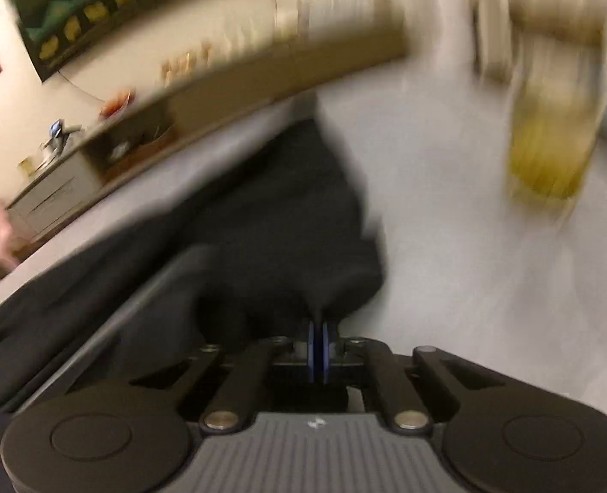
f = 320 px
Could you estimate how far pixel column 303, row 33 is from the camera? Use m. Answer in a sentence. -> From where the picture was taken, pixel column 303, row 33 is about 1.264 meters away.
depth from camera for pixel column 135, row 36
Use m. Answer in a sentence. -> Looking through the camera, pixel column 135, row 36 is about 1.135 meters away.
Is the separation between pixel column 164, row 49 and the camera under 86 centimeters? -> nope
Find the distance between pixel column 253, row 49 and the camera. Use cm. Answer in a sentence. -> Pixel column 253, row 49 appears at a camera distance of 122.3 centimeters.
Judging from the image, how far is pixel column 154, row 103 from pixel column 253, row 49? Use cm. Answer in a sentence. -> distance from pixel column 154, row 103 to pixel column 253, row 49 is roughly 49.3 centimeters
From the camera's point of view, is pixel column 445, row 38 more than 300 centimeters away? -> nope
